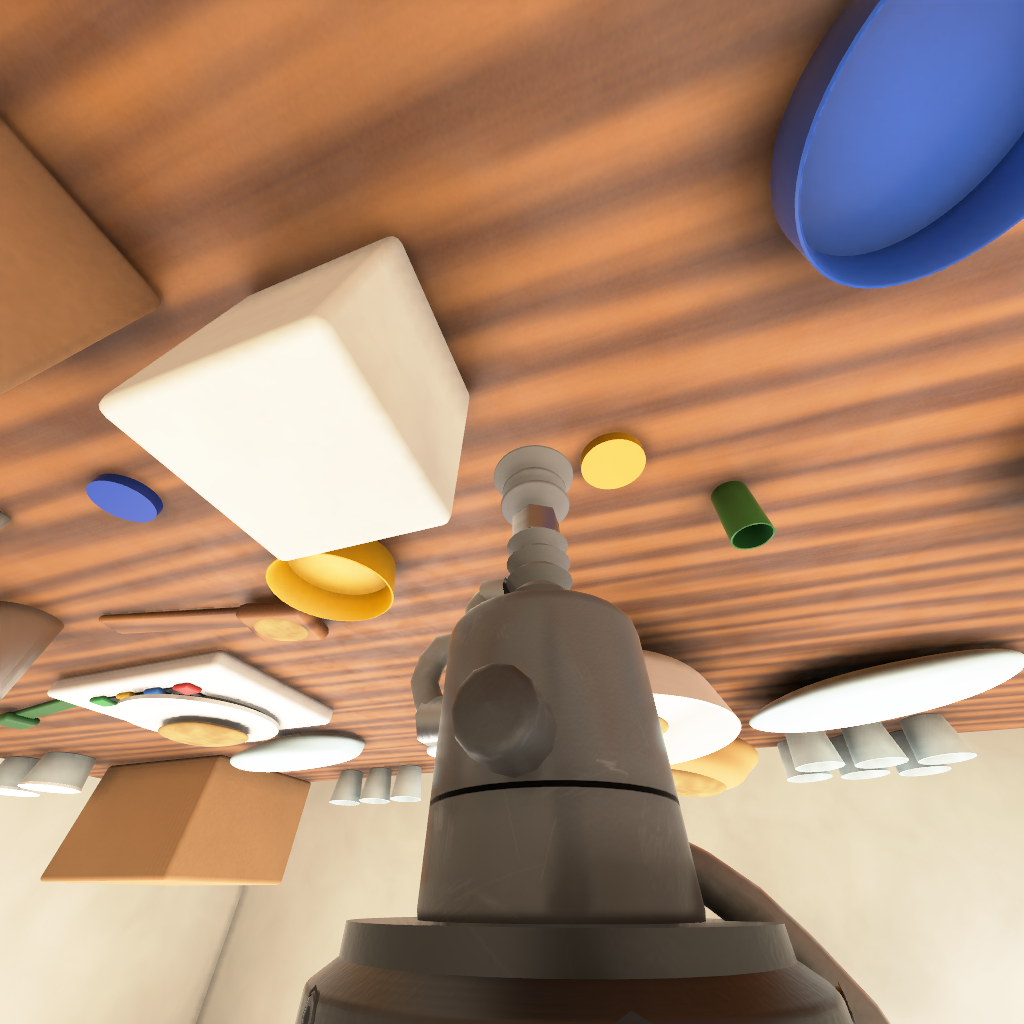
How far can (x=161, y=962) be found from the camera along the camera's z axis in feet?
5.563

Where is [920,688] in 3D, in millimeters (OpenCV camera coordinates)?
(473, 204, 455)

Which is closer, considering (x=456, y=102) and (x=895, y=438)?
(x=456, y=102)

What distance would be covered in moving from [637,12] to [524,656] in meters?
0.217

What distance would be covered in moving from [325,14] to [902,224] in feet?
0.808

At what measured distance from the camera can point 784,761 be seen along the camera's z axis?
0.748 m

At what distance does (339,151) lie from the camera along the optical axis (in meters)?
0.165

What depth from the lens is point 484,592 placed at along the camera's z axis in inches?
3.75

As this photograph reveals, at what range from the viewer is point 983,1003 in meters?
1.207

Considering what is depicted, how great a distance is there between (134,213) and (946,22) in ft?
1.067

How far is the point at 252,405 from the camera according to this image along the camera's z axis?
126mm

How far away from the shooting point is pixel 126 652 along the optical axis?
19.72 inches

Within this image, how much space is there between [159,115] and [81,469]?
0.251m

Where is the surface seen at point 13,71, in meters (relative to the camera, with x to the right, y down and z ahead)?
(-0.189, -0.167, 0.149)

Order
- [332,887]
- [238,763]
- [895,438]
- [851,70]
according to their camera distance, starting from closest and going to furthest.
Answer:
[851,70]
[895,438]
[238,763]
[332,887]

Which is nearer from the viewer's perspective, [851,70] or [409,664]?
[851,70]

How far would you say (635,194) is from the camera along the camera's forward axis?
0.174 metres

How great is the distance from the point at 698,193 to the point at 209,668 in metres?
0.633

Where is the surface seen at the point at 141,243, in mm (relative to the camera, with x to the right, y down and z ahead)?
(-177, -128, 188)

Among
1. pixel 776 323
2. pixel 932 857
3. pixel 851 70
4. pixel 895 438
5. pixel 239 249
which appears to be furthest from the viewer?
pixel 932 857

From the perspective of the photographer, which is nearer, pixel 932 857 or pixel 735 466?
pixel 735 466

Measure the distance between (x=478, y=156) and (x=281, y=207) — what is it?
0.301 ft

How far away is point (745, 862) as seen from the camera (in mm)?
1563
